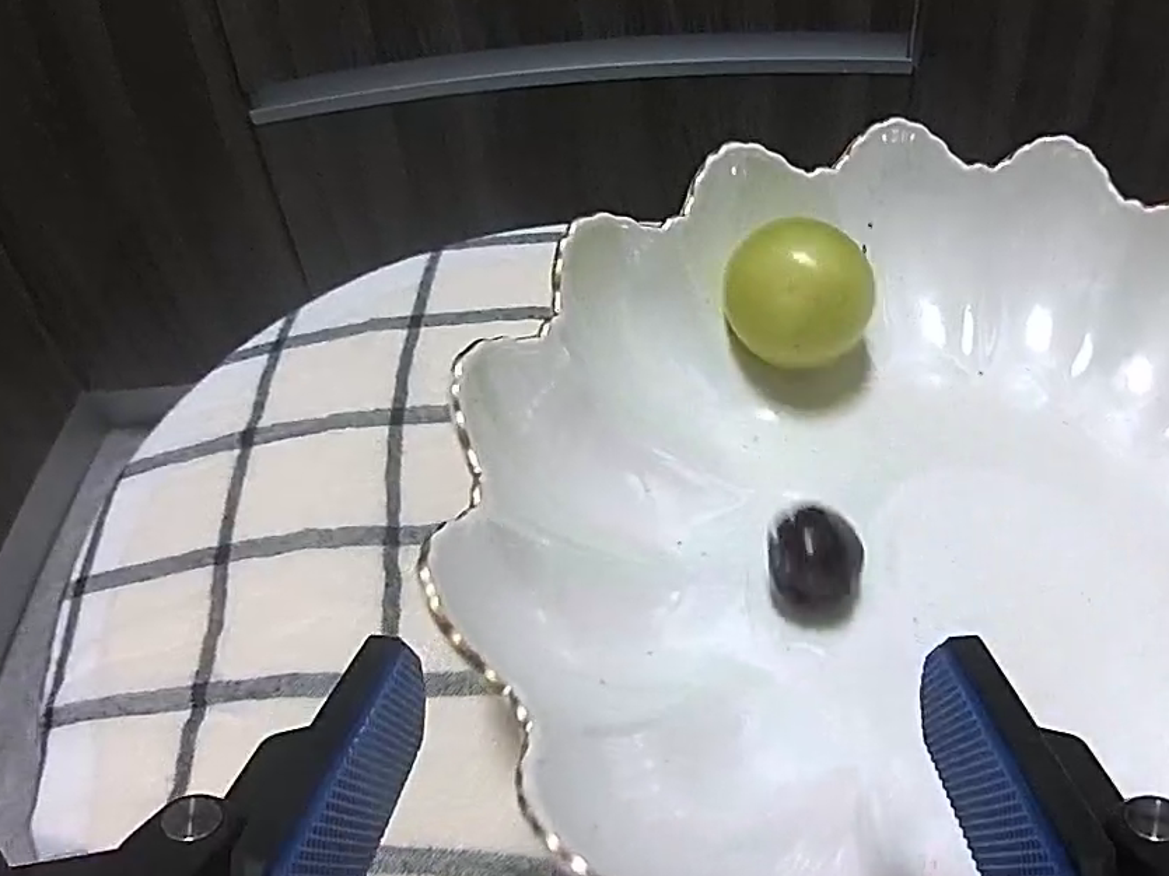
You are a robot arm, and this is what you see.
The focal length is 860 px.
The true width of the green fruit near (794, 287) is 5 cm.
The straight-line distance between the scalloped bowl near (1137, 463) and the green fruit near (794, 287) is 13 cm.
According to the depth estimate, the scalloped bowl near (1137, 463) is 26 cm from the camera.
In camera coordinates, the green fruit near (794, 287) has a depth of 25 cm.
